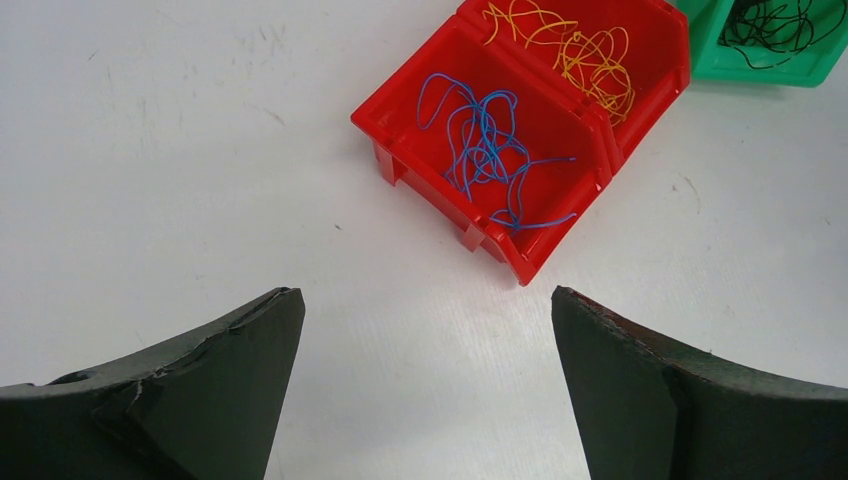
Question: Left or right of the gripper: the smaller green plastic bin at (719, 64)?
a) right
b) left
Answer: a) right

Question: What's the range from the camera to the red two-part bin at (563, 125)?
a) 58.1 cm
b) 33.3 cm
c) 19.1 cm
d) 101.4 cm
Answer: b) 33.3 cm

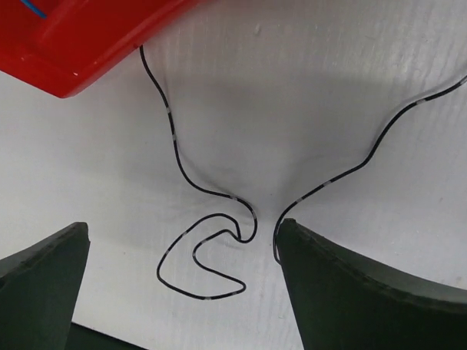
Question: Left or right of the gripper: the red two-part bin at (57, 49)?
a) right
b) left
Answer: b) left

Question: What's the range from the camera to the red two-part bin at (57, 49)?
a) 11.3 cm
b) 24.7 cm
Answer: a) 11.3 cm

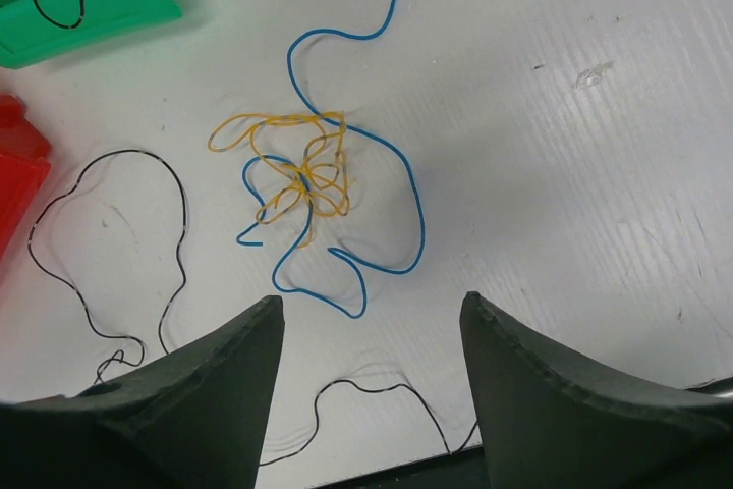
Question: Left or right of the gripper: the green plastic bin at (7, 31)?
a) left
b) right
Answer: a) left

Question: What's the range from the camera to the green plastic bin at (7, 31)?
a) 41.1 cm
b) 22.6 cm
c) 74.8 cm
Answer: b) 22.6 cm

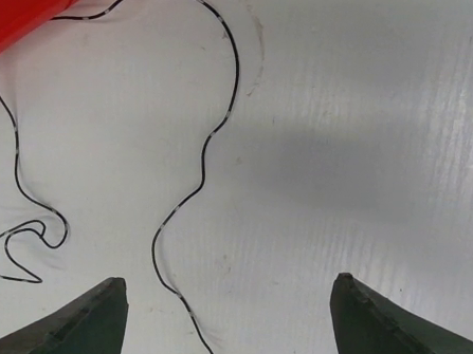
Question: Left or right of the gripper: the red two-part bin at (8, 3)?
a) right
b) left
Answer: b) left

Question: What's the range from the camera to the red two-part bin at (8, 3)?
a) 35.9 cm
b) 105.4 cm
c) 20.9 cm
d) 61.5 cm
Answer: c) 20.9 cm

